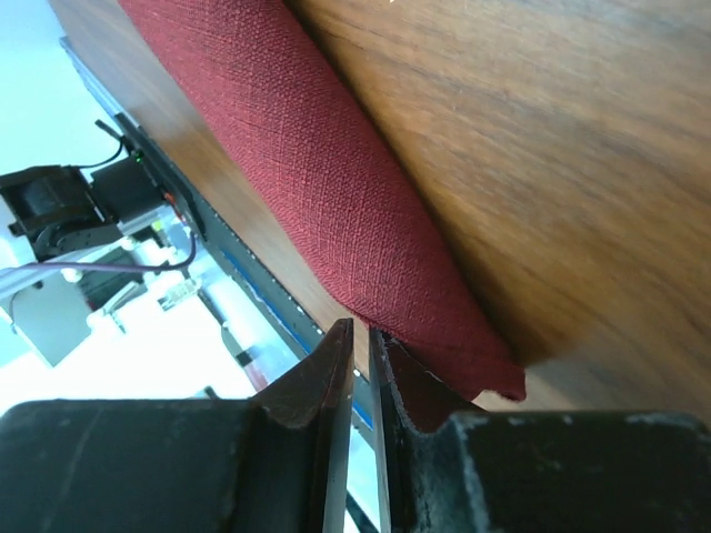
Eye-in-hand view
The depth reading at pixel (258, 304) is 0.438 m.
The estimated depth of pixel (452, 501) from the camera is 0.042 m.
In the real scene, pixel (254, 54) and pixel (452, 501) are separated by 0.115 m, point to point.
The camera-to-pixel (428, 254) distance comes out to 0.121 m.
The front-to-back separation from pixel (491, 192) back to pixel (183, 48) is 0.021 m.
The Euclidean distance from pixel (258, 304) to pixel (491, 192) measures 0.363 m.
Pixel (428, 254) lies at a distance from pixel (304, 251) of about 0.038 m.
